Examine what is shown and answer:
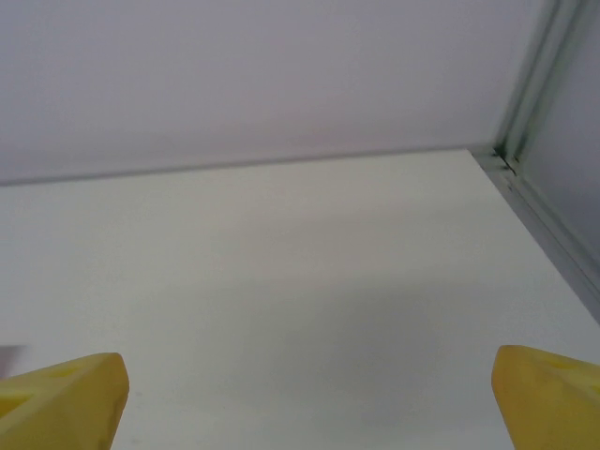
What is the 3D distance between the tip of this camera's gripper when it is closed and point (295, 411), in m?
0.171

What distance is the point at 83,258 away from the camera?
1.134 ft

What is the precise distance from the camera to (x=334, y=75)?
38.7 centimetres

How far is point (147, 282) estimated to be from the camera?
1.058 ft

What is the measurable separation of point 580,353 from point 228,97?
388mm

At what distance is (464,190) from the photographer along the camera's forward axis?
39.5 centimetres

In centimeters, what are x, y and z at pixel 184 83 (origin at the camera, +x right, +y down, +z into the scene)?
(-12.4, -14.8, 38.3)

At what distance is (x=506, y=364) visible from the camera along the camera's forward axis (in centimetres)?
8.8

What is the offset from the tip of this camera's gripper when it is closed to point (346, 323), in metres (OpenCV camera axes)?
(0.034, 0.042, 0.192)

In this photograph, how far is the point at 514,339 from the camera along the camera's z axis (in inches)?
10.63

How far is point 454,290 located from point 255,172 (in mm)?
253

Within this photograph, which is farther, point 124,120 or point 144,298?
point 124,120

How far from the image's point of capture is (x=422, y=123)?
42.8 cm

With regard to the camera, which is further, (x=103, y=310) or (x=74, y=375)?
(x=103, y=310)

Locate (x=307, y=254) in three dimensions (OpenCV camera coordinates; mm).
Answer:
(5, 27, 339)

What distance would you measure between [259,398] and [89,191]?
31.8 centimetres

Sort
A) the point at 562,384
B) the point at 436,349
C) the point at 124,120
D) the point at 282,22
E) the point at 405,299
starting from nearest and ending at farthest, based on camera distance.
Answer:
1. the point at 562,384
2. the point at 436,349
3. the point at 405,299
4. the point at 282,22
5. the point at 124,120

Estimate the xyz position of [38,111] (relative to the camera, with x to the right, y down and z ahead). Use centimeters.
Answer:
(-28.5, -12.3, 39.2)

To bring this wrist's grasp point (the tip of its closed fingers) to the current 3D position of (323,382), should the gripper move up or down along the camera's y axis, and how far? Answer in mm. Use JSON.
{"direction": "down", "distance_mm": 74}

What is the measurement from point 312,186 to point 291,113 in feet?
0.280

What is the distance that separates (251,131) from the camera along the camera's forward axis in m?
0.426

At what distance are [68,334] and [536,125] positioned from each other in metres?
0.521

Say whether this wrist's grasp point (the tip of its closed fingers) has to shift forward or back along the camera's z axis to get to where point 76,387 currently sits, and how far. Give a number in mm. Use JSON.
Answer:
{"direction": "back", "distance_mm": 18}

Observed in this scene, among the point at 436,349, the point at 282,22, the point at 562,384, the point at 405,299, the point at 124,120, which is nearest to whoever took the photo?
the point at 562,384

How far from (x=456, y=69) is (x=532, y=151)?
0.147 meters

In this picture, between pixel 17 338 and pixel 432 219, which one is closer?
pixel 17 338

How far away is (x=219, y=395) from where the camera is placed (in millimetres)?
250
